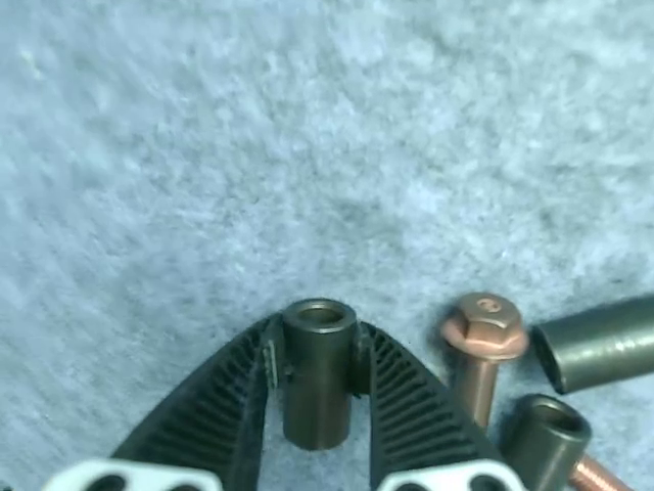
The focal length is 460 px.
The 3D distance between the surface at (413, 362) and the surface at (107, 161) comes to 3.4 inches.
The depth of the surface at (413, 362) is 4.1 inches.
From the copper-headed bolt near (480, 341) to the dark sleeve near (320, 382) it is 1.5 inches.
